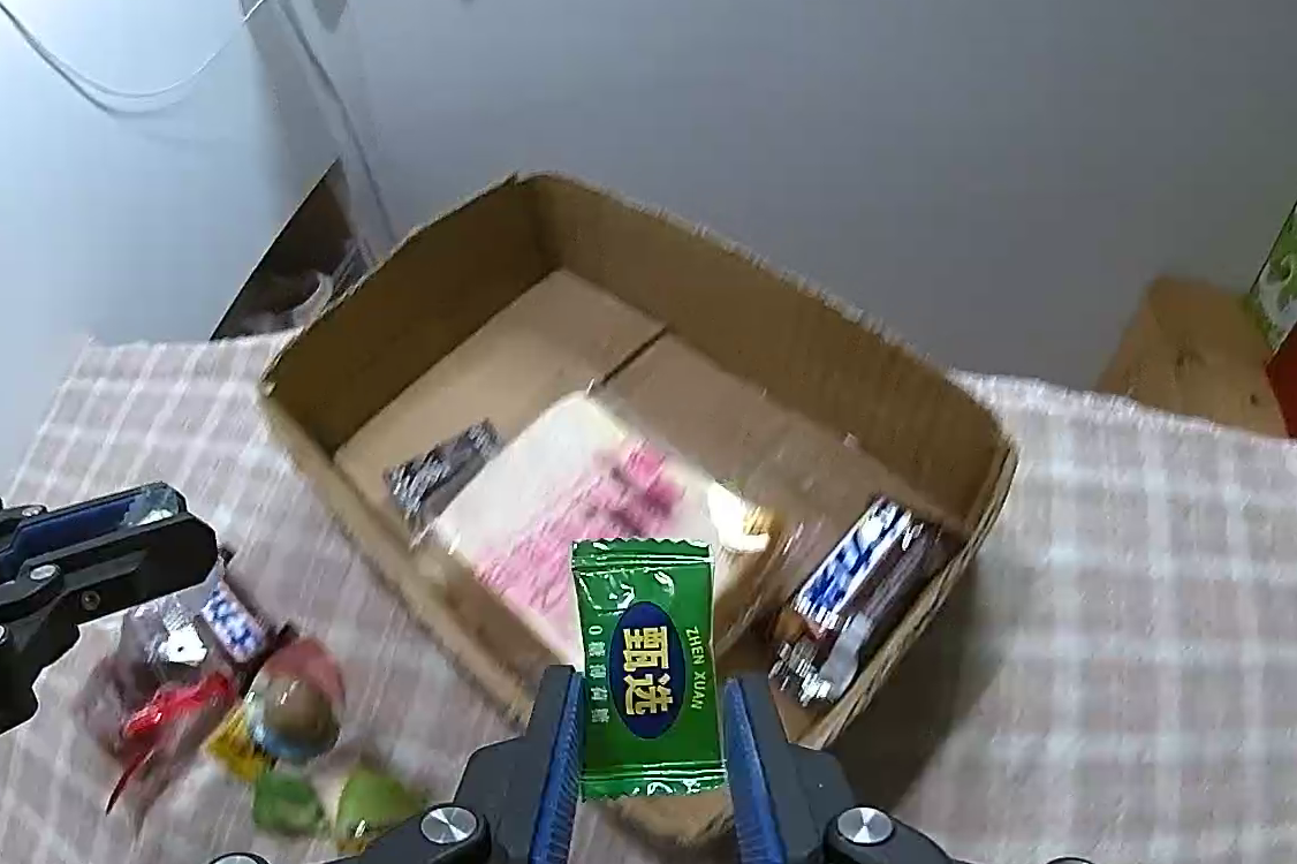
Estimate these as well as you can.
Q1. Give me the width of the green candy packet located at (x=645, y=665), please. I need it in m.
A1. The green candy packet located at (x=645, y=665): about 0.02 m.

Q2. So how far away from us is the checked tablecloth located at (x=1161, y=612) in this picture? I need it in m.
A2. Estimated at 0.23 m.

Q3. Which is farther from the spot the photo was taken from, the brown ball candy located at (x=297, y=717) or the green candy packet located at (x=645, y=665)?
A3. The brown ball candy.

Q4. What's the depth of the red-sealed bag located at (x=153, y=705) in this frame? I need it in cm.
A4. Looks like 24 cm.

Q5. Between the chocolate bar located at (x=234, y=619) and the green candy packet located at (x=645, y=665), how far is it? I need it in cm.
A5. Estimated: 22 cm.

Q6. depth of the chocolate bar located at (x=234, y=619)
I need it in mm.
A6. The depth is 261 mm.

